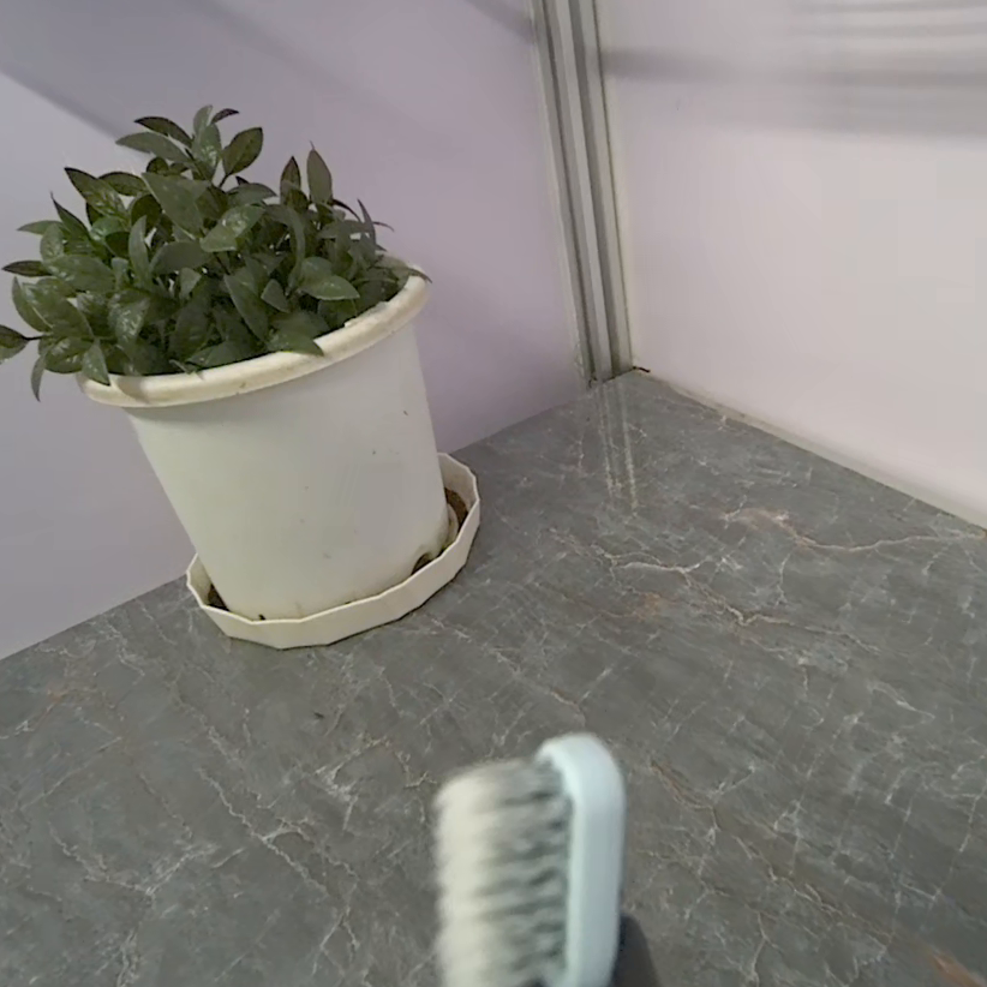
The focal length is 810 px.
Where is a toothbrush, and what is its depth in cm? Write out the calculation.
Position in the image: (524, 818)
Opposite edges: (440, 964), (612, 964)
Size in the image = 612 - 440 = 172 px
True size ≈ 1.7 cm
Depth = focal length · true size / size in the image = 810 · 1.7 / 172 = 8.0 cm
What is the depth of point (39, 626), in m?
0.485
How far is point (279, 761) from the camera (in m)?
0.350
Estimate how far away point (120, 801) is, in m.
0.346
